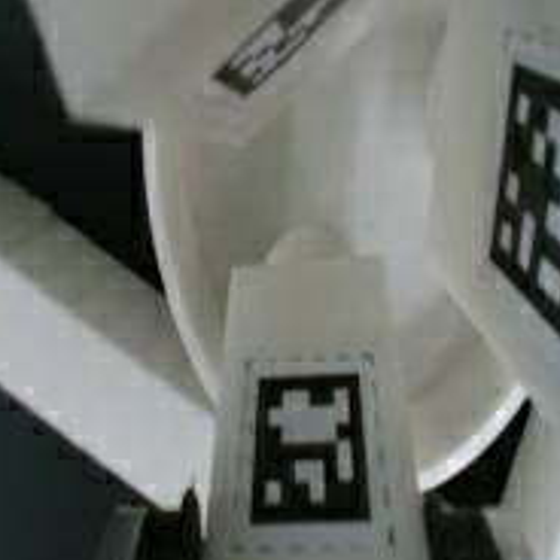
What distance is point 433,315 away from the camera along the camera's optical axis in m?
0.14

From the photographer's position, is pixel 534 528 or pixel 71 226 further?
pixel 71 226

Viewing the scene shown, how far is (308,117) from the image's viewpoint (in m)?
0.14

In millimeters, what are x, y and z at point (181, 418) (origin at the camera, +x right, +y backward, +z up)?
(-26, -128, -21)

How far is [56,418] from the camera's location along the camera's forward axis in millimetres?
133

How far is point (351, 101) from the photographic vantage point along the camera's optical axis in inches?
5.23

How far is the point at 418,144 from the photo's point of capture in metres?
0.13

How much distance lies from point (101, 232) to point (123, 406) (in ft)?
0.13

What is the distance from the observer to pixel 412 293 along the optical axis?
0.452 ft

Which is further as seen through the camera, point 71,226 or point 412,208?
point 71,226

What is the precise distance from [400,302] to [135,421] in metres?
0.08

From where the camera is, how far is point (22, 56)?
0.15 meters

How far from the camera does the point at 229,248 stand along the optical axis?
0.462 ft

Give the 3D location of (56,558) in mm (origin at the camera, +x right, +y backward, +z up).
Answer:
(-81, -175, -57)

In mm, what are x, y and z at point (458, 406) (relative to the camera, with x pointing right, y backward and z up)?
(46, -125, -18)

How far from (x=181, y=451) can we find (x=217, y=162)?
0.05m

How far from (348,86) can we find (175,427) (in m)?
0.07

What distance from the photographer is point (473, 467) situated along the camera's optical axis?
0.480 ft

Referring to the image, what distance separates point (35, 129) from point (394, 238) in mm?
113

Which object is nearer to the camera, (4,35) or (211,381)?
(211,381)
